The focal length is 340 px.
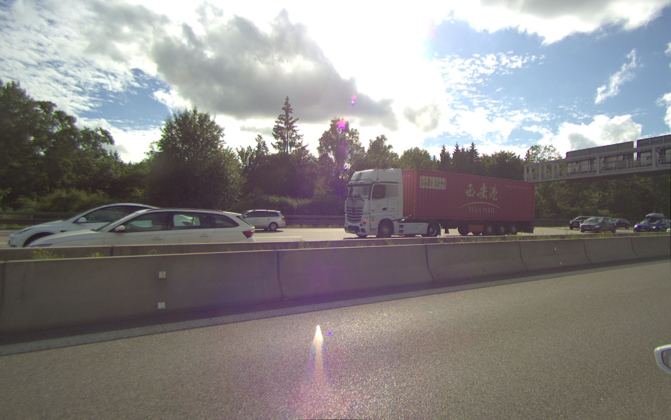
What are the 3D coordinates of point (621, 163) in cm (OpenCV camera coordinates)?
(3433, -574, 4166)

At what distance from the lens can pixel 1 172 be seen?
32333 mm

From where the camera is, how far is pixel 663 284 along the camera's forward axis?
303 inches

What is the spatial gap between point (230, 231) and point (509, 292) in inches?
241

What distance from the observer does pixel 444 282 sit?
287 inches

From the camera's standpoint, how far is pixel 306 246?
21.4 ft

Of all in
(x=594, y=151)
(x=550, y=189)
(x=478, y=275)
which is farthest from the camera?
(x=550, y=189)

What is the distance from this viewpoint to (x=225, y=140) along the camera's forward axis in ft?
116

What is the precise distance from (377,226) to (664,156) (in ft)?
130

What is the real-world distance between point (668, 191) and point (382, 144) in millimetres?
68734

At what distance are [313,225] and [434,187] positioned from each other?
40.9 feet

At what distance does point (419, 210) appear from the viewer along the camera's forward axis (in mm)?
20874

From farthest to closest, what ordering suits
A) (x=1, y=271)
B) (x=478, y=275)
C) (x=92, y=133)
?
(x=92, y=133)
(x=478, y=275)
(x=1, y=271)

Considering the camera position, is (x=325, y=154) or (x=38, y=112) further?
(x=325, y=154)

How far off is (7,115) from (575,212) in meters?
80.0

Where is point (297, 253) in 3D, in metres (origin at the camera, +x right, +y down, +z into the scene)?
(-0.72, 0.70, 6.15)

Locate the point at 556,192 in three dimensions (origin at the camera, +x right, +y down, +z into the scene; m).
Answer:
(44.49, -3.95, 69.98)

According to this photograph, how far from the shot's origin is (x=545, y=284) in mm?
7332

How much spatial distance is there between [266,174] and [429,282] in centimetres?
4259

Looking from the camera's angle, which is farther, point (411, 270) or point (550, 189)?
point (550, 189)

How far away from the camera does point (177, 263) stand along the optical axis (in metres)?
5.13

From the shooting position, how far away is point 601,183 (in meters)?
74.5

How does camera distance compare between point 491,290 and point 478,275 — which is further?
point 478,275
